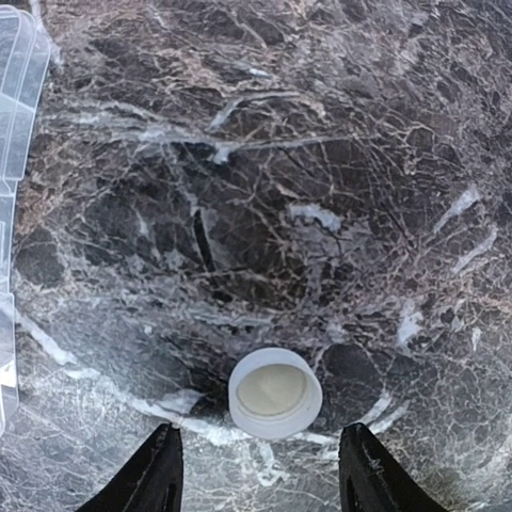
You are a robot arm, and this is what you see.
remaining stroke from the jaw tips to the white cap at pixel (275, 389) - 0.015 m.
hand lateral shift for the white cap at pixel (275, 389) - Right 0.004 m.
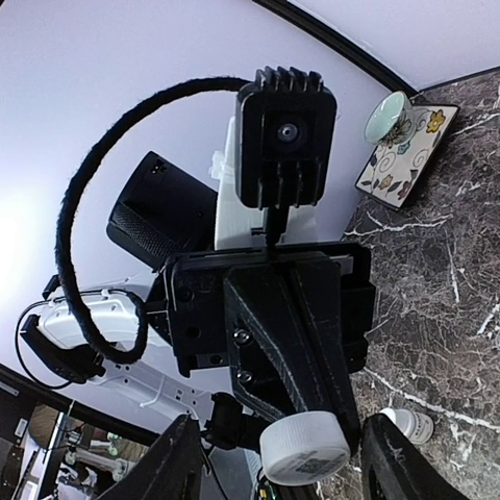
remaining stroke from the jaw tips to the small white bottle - 0.143 m.
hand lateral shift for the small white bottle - Right 0.135 m.
